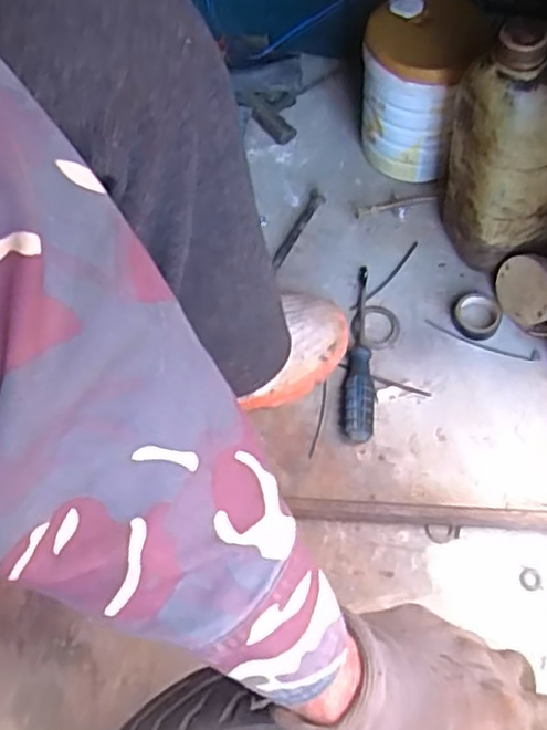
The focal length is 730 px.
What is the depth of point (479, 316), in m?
0.74
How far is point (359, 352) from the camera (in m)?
0.71
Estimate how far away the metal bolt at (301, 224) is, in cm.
81.3
